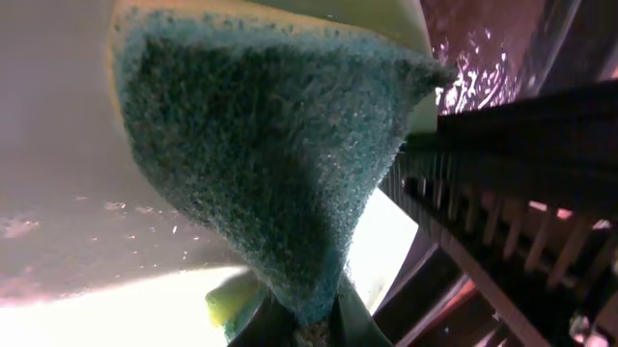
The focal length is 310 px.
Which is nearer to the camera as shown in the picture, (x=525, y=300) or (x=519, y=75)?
(x=525, y=300)

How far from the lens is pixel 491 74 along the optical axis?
0.401 feet

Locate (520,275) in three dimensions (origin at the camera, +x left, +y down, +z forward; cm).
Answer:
(-5.0, 2.4, 7.3)

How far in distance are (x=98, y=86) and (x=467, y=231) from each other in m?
0.093

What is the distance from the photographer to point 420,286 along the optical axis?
17.2 cm

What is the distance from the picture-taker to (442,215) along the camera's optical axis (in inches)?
3.22

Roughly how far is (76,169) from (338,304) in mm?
68

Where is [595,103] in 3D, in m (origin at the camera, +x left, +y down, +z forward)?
(-0.049, -0.012, 0.053)

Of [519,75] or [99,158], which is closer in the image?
[99,158]

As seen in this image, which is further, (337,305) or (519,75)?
(519,75)

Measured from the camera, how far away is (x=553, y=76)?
0.143 m

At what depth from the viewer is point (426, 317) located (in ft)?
0.588

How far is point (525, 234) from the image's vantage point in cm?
7.6

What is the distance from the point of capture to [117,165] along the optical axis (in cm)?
7.7

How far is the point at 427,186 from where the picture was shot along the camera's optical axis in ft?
0.277

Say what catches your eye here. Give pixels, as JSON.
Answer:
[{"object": "sponge", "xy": [261, 165]}]

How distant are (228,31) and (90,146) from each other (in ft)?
0.137

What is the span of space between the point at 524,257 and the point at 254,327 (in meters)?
0.065
